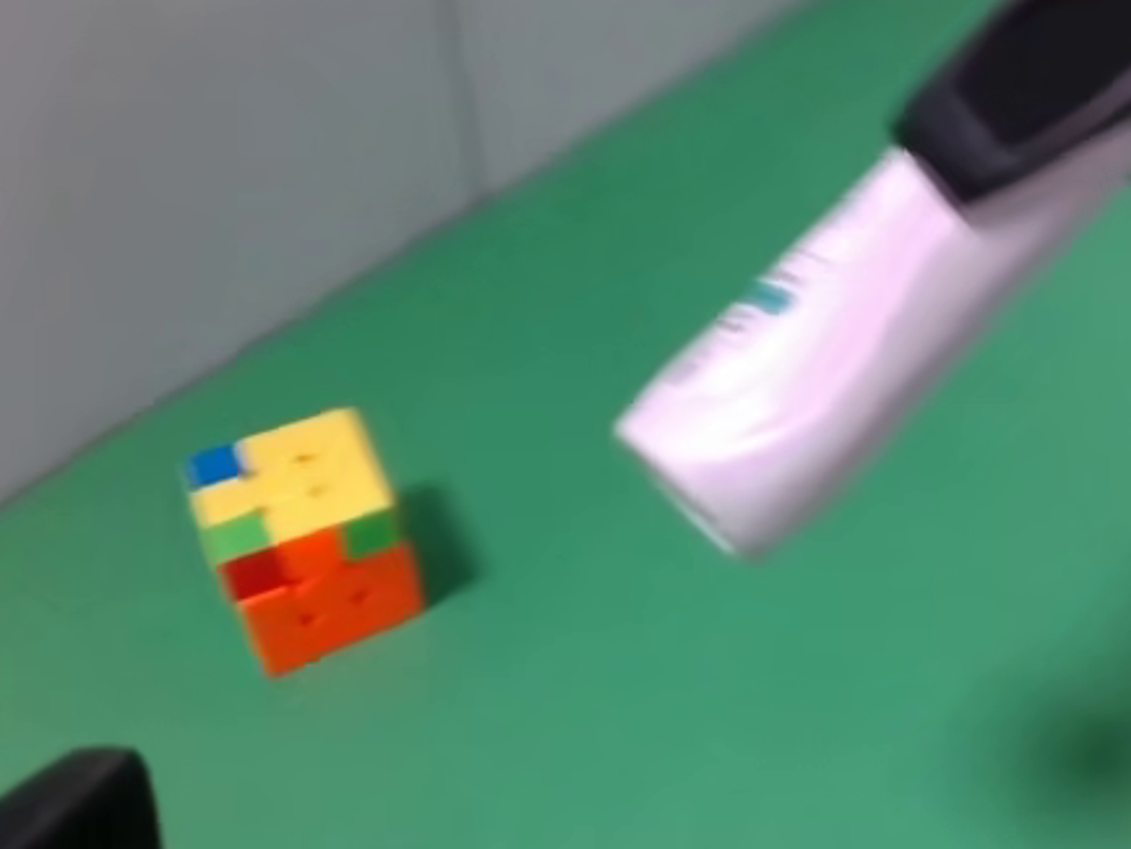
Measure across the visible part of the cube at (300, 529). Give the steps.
Physical size: about 6.9 cm
Edges: (266, 434), (344, 647)
Apparent size = sqrt((344 - 266)^2 + (647 - 434)^2) = 227 px
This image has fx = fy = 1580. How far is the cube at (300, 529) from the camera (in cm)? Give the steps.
Distance = focal length * physical size / apparent size = 1580 * 6.9 / 227 = 48.0 cm
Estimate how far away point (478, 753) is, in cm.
45.7
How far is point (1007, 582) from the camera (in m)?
0.50
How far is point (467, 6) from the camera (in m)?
0.63
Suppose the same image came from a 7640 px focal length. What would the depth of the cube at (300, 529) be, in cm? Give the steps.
Distance = focal length * physical size / apparent size = 7640 * 6.9 / 227 = 232.2 cm
